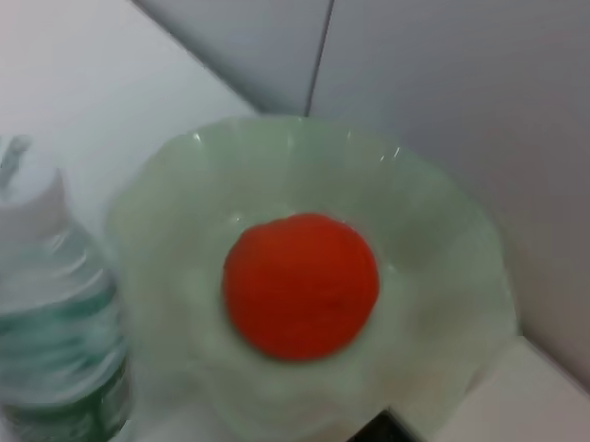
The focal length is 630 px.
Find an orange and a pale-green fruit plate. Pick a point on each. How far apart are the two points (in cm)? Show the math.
Orange: pixel (302, 283), depth ≈ 31.7 cm
Pale-green fruit plate: pixel (444, 211), depth ≈ 38.0 cm
Offset across the image ≈ 9.7 cm
Depth offset = 38.0 - 31.7 = 6.3 cm
Total distance = √(offset across the image² + depth offset²) = √(9.7² + 6.3²) = 11.6 cm
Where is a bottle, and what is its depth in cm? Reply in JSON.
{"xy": [39, 315], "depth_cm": 22.0}
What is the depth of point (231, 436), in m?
0.325
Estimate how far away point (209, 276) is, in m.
0.376
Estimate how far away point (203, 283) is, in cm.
37.3
